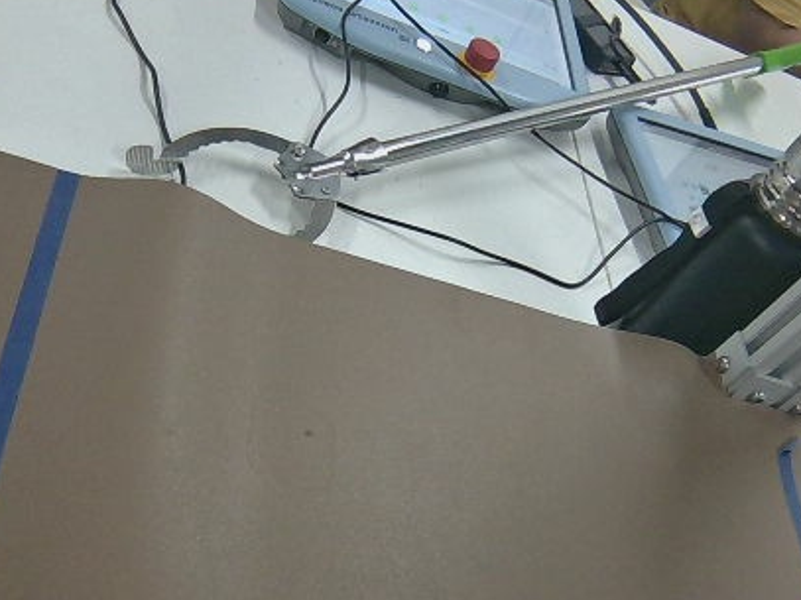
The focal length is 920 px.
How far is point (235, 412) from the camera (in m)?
0.381
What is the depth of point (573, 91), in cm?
83.4
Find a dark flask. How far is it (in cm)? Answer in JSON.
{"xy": [760, 231], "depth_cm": 49.8}
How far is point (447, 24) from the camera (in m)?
0.813
